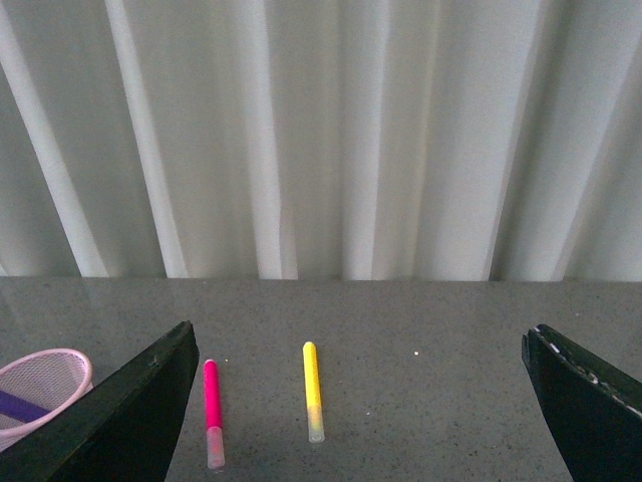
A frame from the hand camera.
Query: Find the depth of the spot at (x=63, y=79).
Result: ~521 mm
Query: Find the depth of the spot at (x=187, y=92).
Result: ~535 mm
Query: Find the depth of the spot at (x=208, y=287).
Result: ~642 mm
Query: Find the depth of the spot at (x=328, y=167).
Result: ~605 mm
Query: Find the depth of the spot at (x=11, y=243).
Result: ~660 mm
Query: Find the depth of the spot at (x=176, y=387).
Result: ~88 mm
